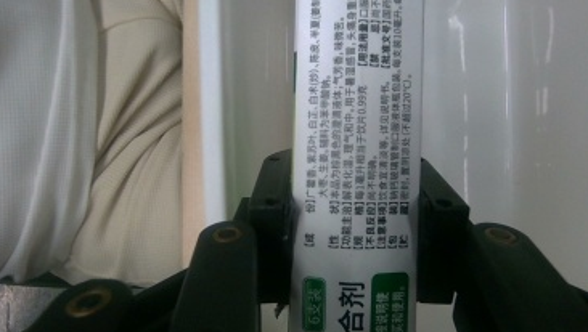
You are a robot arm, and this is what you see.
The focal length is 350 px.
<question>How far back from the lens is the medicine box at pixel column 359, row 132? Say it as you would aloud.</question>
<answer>Eight centimetres.</answer>
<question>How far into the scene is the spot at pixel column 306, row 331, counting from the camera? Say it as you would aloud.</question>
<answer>Eight centimetres.</answer>
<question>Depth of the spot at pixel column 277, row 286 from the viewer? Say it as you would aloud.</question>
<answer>Eight centimetres.</answer>
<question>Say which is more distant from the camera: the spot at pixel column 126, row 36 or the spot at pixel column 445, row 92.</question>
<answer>The spot at pixel column 126, row 36.</answer>
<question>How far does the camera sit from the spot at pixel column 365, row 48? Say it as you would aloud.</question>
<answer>Eight centimetres.</answer>
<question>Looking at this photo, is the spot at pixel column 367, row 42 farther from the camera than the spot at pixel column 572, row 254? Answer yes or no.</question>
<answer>No.</answer>
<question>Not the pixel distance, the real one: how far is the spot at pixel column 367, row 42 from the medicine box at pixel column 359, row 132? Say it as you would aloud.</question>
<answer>Two centimetres.</answer>
